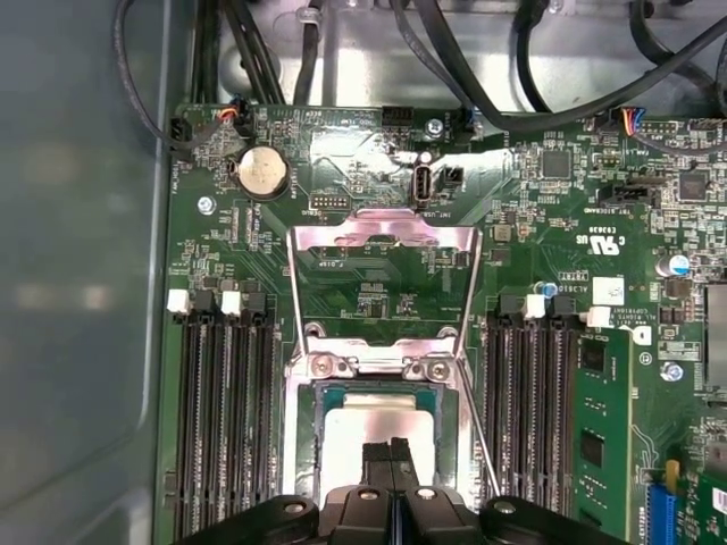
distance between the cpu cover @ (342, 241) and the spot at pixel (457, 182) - 0.05m
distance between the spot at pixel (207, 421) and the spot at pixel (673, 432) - 0.19m
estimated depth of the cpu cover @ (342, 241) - 0.18m
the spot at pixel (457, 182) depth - 0.18m
